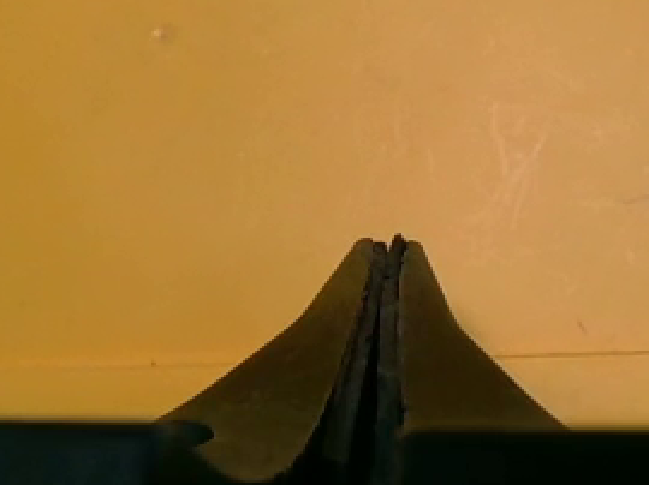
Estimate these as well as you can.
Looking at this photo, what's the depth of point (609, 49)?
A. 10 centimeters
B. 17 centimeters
B
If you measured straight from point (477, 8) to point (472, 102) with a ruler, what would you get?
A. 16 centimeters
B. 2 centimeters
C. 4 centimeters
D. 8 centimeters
B
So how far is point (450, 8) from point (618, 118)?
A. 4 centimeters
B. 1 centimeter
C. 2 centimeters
A
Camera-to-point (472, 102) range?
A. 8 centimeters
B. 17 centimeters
B
